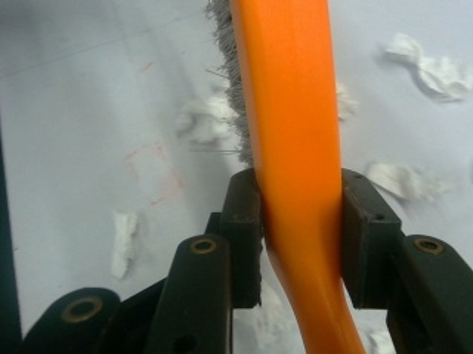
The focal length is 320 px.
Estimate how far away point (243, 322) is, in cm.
18.4
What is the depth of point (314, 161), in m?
0.08
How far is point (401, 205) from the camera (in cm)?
20.8
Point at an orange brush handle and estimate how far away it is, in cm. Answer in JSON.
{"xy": [281, 25], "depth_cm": 7.6}
